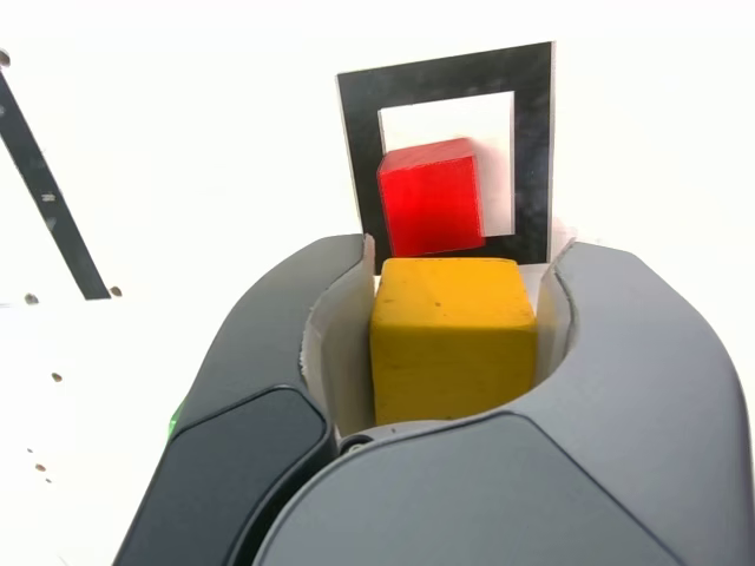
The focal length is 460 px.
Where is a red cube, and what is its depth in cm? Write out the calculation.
Position in the image: (428, 182)
Opposite edges: (382, 204), (478, 191)
Apparent size = √((478 − 382)² + (204 − 191)²) = 97 px
Real size ≈ 4.1 cm
Depth = focal length × real size / apparent size = 460 × 4.1 / 97 = 19.4 cm
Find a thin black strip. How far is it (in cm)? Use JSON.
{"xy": [72, 242], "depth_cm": 27.7}
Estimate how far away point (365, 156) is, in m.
0.231
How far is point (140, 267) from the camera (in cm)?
27.9
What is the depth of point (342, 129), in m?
0.226
